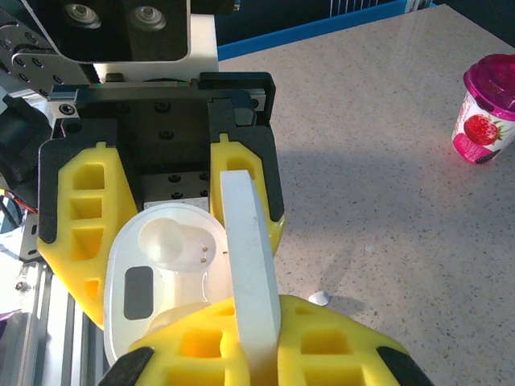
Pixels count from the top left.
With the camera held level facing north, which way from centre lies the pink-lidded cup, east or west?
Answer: east
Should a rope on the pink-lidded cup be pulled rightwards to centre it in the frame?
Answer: no
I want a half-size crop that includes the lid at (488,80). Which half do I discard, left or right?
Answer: left
